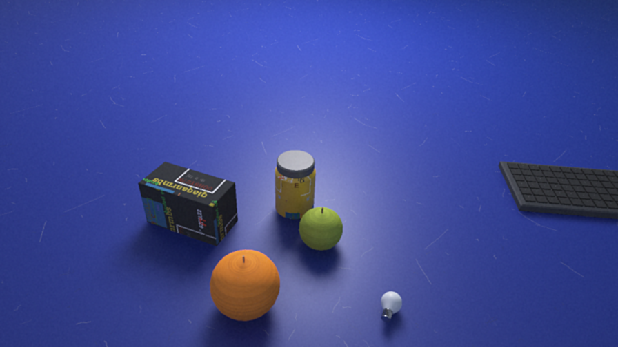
Operator: camera to the point at (525, 283) distance pls
Use a full sentence.
Robot: The depth of the point at (525, 283) is 60.4 cm.
Operator: So which is further, the bulb at (390, 305) or the jar at (294, 184)? Use a full sentence.
Robot: In terms of distance to the camera, between the bulb at (390, 305) and the jar at (294, 184) the larger belongs to the jar.
Operator: How far is the box at (190, 202) from me, looking through this camera? Use a full sentence.
Robot: Seen from the camera, the box at (190, 202) lies at a depth of 60.7 cm.
